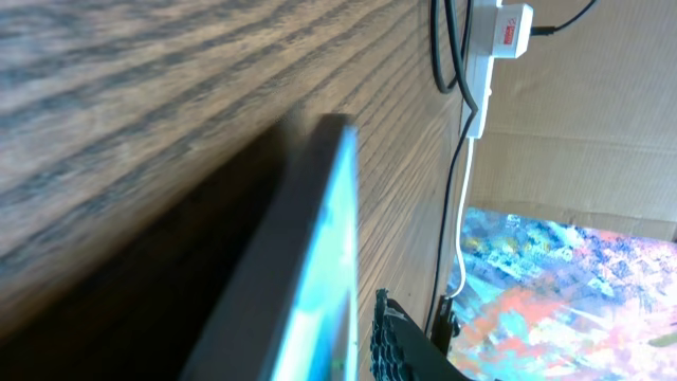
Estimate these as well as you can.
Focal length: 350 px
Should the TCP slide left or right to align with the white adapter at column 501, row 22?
right

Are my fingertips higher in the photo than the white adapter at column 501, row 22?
no

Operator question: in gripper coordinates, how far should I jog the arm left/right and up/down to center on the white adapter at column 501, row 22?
16.6 centimeters right, 7.3 centimeters up

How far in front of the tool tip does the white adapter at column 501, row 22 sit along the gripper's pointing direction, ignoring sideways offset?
31.7 centimeters

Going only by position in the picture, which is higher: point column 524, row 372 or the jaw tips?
the jaw tips

